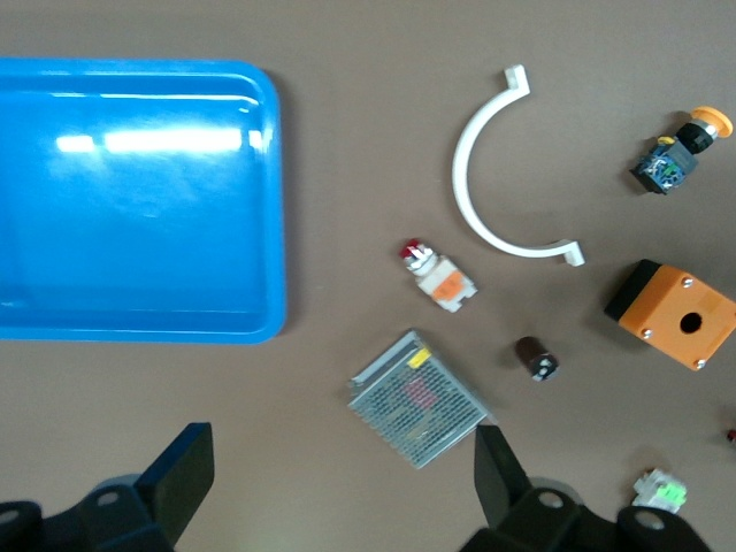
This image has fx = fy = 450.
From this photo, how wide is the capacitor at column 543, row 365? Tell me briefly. Just about 2.8 cm.
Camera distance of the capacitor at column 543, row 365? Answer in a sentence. I'd estimate 44.0 cm.
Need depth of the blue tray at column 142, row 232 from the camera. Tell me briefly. About 45.1 cm from the camera.
